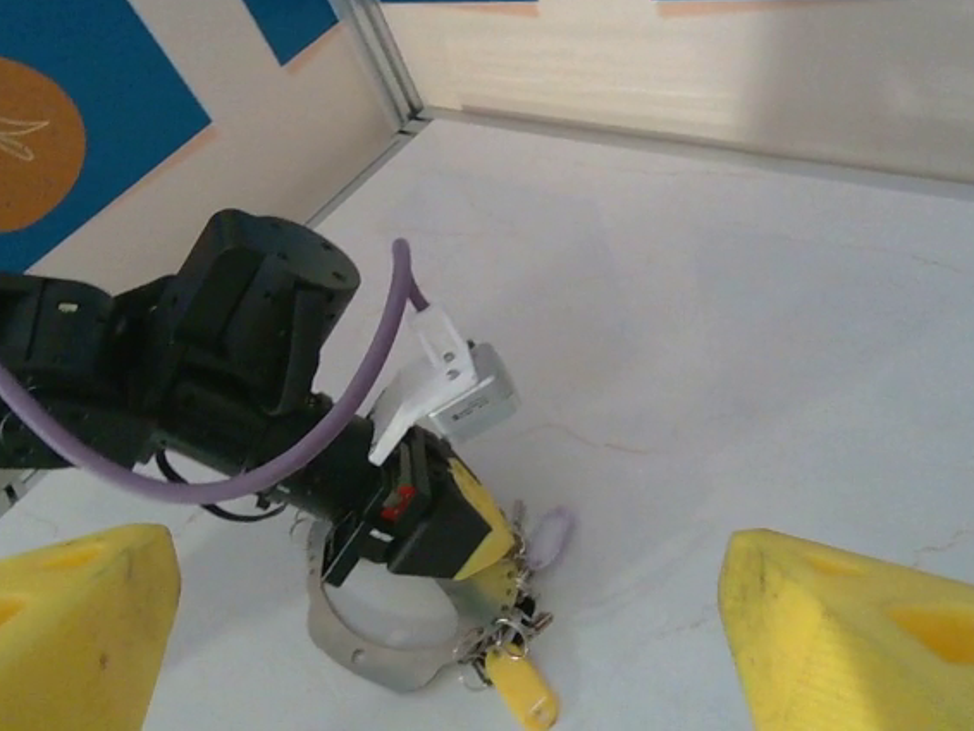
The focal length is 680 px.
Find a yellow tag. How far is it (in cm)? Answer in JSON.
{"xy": [520, 683], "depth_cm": 36.0}
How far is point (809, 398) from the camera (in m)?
0.416
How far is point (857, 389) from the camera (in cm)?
40.7
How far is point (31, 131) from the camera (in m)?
0.645
